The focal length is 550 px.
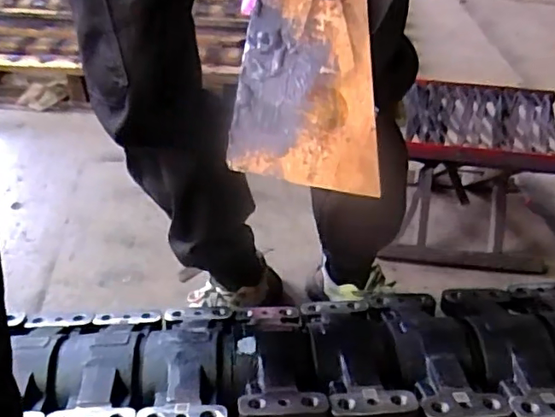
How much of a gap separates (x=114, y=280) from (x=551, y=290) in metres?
0.676

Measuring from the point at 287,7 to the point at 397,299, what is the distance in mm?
423

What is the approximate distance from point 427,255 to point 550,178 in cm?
40.7

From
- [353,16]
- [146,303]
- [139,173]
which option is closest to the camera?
[353,16]

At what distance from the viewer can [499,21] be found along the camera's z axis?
193.2cm

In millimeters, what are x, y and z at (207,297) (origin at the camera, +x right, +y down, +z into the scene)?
(-101, 130, 784)

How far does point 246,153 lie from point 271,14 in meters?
0.098

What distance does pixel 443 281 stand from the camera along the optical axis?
976 millimetres

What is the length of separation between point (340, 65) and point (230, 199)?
342 millimetres

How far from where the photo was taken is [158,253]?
100.5 cm

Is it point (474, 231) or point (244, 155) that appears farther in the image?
point (474, 231)

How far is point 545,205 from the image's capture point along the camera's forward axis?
1180 millimetres

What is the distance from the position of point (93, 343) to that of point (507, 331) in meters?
0.444

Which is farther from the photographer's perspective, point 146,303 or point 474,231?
point 474,231

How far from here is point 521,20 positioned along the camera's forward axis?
6.665ft

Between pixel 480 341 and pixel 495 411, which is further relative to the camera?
pixel 480 341

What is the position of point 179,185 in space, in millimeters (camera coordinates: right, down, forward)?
(-111, -25, 623)

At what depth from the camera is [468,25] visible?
1968 millimetres

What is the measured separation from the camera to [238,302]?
2.620 ft

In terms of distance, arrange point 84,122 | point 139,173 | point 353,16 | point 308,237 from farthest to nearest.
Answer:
1. point 84,122
2. point 308,237
3. point 139,173
4. point 353,16

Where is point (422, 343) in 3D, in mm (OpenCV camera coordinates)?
(151, 141, 568)

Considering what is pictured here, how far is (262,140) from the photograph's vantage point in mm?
408

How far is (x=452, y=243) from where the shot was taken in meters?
1.038
